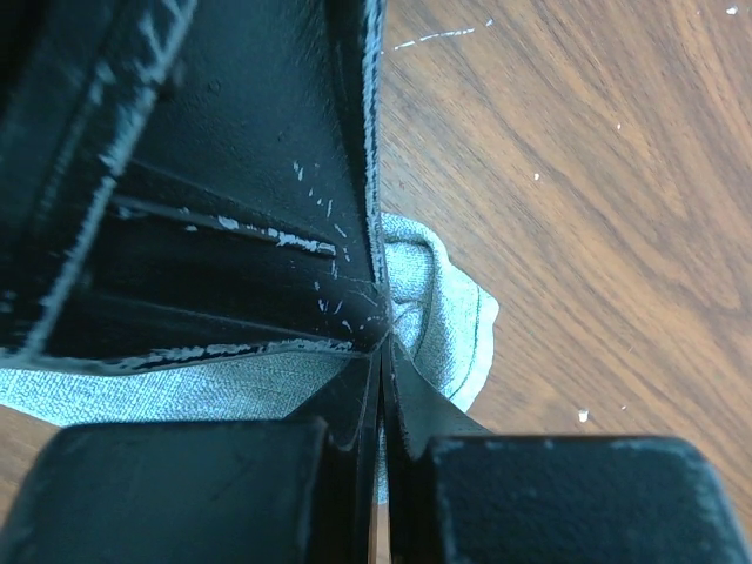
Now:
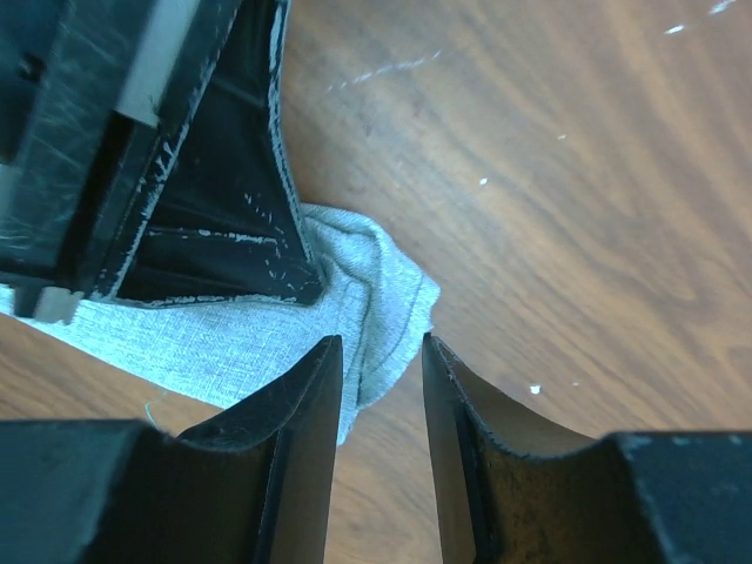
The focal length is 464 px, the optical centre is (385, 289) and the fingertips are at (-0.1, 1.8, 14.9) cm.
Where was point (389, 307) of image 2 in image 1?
[455, 334]
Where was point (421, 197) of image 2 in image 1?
[468, 196]
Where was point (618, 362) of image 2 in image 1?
[666, 380]
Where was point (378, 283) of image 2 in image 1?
[438, 306]
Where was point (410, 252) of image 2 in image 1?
[456, 261]
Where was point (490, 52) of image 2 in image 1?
[546, 25]
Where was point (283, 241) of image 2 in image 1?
[344, 250]
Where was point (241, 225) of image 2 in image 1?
[288, 219]
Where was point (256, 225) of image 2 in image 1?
[309, 220]
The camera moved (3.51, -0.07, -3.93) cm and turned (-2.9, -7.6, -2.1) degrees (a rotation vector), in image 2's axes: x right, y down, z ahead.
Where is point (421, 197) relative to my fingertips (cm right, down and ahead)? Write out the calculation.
Match in image 1: (468, 196)
Lens distortion: small
With the camera's turn undone = (468, 196) rotated by (2.9, 7.6, 2.1) degrees = (539, 172)
Parallax in x = 539 - 421 = 118 px
Pixels from centre = 539 - 385 = 154 px
Depth = (focal length × move right - pixels from centre × move ahead) / parallax = (464 × 3.51 - 154 × (-3.93)) / 118 = (1628.64 - (-605.22)) / 118 = 2233.86 / 118 = 18.9 cm
Right of the camera = (x - centre x) × depth / focal length = (421 - 385) × 18.9 / 464 = 1.5 cm
Down from the camera = (y - centre y) × depth / focal length = (197 - 289) × 18.9 / 464 = -3.7 cm
Offset = (right, down, depth) - fingertips = (1.5, -3.7, 18.9) - (-0.1, 1.8, 14.9) = (1.6, -5.5, 4.0) cm
Would closing now pinch that exact spot? no
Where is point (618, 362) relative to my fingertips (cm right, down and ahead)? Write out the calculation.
Match in image 1: (666, 380)
Lens distortion: small
With the camera's turn undone = (666, 380) rotated by (2.9, 7.6, 2.1) degrees = (751, 376)
Parallax in x = 751 - 618 = 133 px
Pixels from centre = 751 - 385 = 366 px
Depth = (focal length × move right - pixels from centre × move ahead) / parallax = (464 × 3.51 - 366 × (-3.93)) / 133 = (1628.64 - (-1438.38)) / 133 = 3067.02 / 133 = 23.1 cm
Right of the camera = (x - centre x) × depth / focal length = (618 - 385) × 23.1 / 464 = 11.6 cm
Down from the camera = (y - centre y) × depth / focal length = (362 - 289) × 23.1 / 464 = 3.6 cm
Offset = (right, down, depth) - fingertips = (11.6, 3.6, 23.1) - (-0.1, 1.8, 14.9) = (11.7, 1.8, 8.2) cm
Would closing now pinch that exact spot? no
